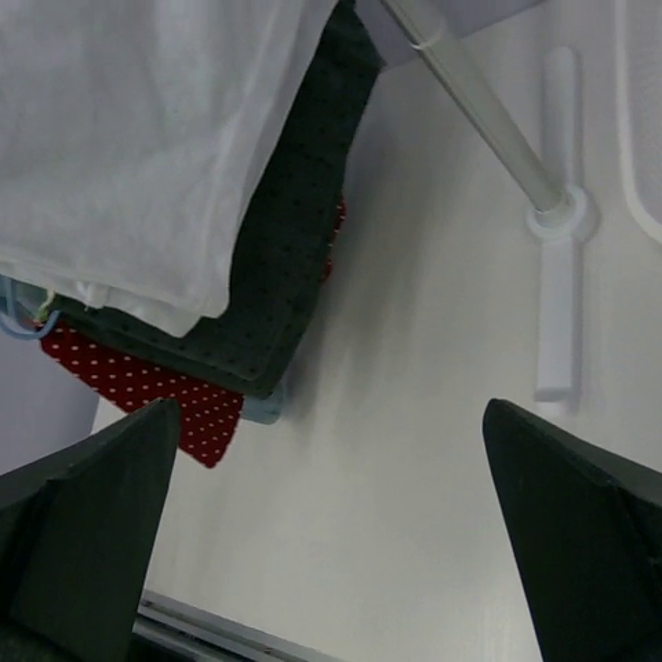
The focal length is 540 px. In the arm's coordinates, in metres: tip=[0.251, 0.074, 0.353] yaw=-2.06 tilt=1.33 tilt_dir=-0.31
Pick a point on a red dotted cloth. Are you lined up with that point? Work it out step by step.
Red dotted cloth: at (127, 379)
Going straight down, the gripper lands at: (604, 506)
Offset right in the picture ≈ -0.264 m
Offset up in the picture ≈ 0.087 m
Picture right, in the arm's axes = (cos(yaw), sin(yaw)) = (cos(-2.06), sin(-2.06)) = (-0.470, -0.883)
Picture up, in the arm's axes = (-sin(yaw), cos(yaw)) = (0.883, -0.470)
Move = offset right · picture right + offset up · picture up = -0.264 · (-0.470, -0.883) + 0.087 · (0.883, -0.470) = (0.201, 0.192) m
Target = tip + move = (0.251, 0.074) + (0.201, 0.192) = (0.452, 0.266) m
Length of the move = √(0.201² + 0.192²) = 0.278 m
Lined up (within 0.02 m)? 0.278 ≥ 0.02, so no
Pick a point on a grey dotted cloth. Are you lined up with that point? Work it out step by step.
Grey dotted cloth: at (240, 350)
Going straight down, the gripper lands at: (604, 506)
Offset right in the picture ≈ -0.199 m
Offset up in the picture ≈ 0.113 m
Picture right, in the arm's axes = (cos(yaw), sin(yaw)) = (cos(-2.06), sin(-2.06)) = (-0.470, -0.883)
Picture up, in the arm's axes = (-sin(yaw), cos(yaw)) = (0.883, -0.470)
Move = offset right · picture right + offset up · picture up = -0.199 · (-0.470, -0.883) + 0.113 · (0.883, -0.470) = (0.193, 0.123) m
Target = tip + move = (0.251, 0.074) + (0.193, 0.123) = (0.444, 0.197) m
Length of the move = √(0.193² + 0.123²) = 0.229 m
Lined up (within 0.02 m)? 0.229 ≥ 0.02, so no
